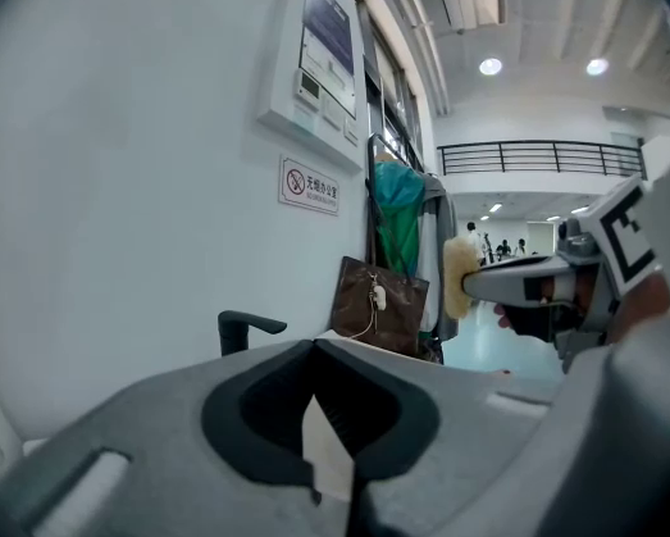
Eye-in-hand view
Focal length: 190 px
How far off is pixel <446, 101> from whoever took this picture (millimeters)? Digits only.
3558
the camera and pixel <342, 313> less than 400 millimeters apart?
No
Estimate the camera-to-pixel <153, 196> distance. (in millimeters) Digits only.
192
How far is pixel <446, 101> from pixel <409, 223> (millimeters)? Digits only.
5475
